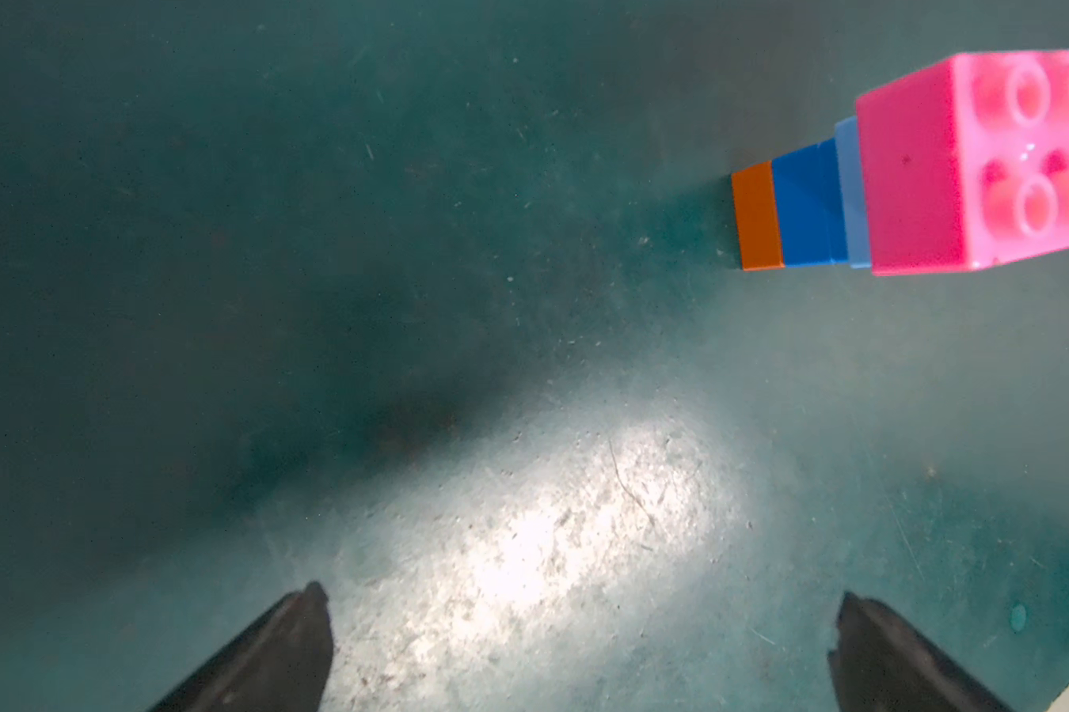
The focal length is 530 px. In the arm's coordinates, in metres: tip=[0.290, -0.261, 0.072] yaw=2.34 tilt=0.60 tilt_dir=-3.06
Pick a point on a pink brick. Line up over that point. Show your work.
Pink brick: at (984, 194)
Where the gripper would land: (500, 519)
Offset right in the picture ≈ 0.055 m
Offset up in the picture ≈ 0.071 m
Picture right, in the arm's axes = (cos(yaw), sin(yaw)) = (cos(2.34), sin(2.34)) = (-0.696, 0.718)
Picture up, in the arm's axes = (-sin(yaw), cos(yaw)) = (-0.718, -0.696)
Move = offset right * picture right + offset up * picture up = 0.055 * (-0.696, 0.718) + 0.071 * (-0.718, -0.696) = (-0.089, -0.010) m
Target = tip + move = (0.290, -0.261) + (-0.089, -0.010) = (0.201, -0.271) m
Length of the move = sqrt((-0.089)^2 + (-0.010)^2) = 0.090 m
Lined up before the move (within 0.02 m)? 0.090 >= 0.02, so no
